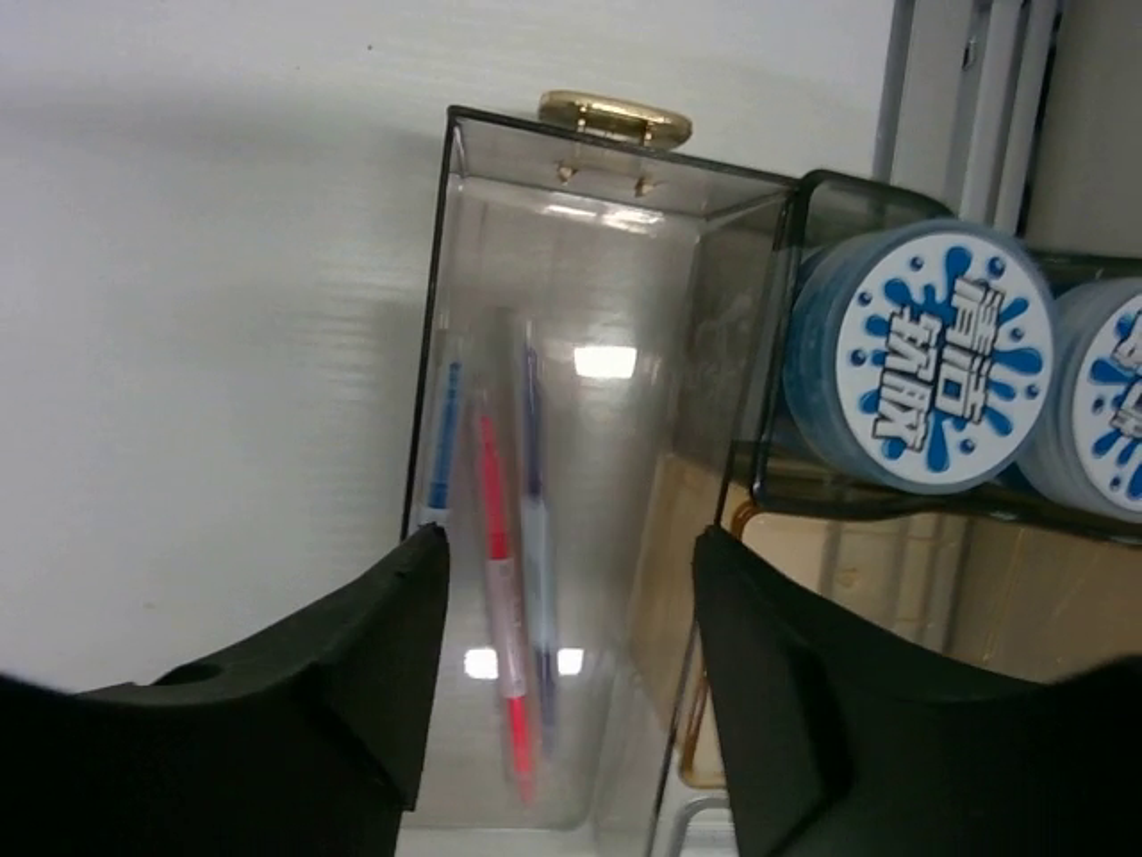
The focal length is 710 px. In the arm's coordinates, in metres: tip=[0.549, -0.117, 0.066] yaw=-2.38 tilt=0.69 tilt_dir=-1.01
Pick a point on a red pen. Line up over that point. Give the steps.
Red pen: pixel (505, 607)
Going straight down, the gripper lands at: (533, 461)
Error right in the picture ≈ -0.009 m
Error up in the picture ≈ -0.049 m
Picture right, in the arm's axes = (cos(yaw), sin(yaw)) = (cos(-2.38), sin(-2.38)) = (-0.724, -0.690)
Picture up, in the arm's axes = (-sin(yaw), cos(yaw)) = (0.690, -0.724)
Move = error right × picture right + error up × picture up = -0.009 × (-0.724, -0.690) + (-0.049) × (0.690, -0.724) = (-0.027, 0.042) m
Target = tip + move = (0.549, -0.117) + (-0.027, 0.042) = (0.522, -0.075) m
Distance to move = √((-0.027)² + 0.042²) = 0.050 m
Lined up already (within 0.02 m)? 0.050 ≥ 0.02, so no
